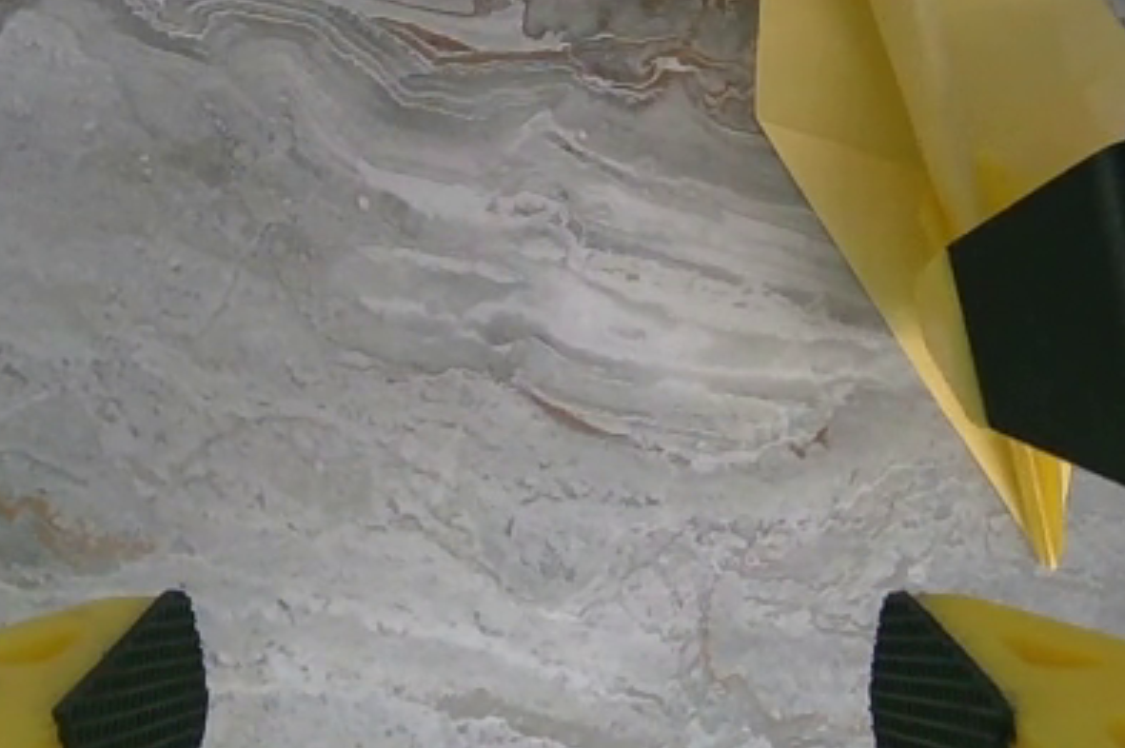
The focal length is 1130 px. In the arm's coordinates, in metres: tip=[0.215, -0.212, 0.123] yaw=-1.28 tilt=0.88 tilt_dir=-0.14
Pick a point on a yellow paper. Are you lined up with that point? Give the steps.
Yellow paper: at (943, 55)
Where the gripper would land, going straight down: (236, 633)
Error right in the picture ≈ 0.142 m
Error up in the picture ≈ 0.125 m
Picture right, in the arm's axes = (cos(yaw), sin(yaw)) = (cos(-1.28), sin(-1.28)) = (0.287, -0.958)
Picture up, in the arm's axes = (-sin(yaw), cos(yaw)) = (0.958, 0.287)
Move = error right * picture right + error up * picture up = 0.142 * (0.287, -0.958) + 0.125 * (0.958, 0.287) = (0.161, -0.100) m
Target = tip + move = (0.215, -0.212) + (0.161, -0.100) = (0.376, -0.312) m
Length of the move = sqrt(0.161^2 + (-0.100)^2) = 0.190 m
Lined up (within 0.02 m)? 0.190 >= 0.02, so no
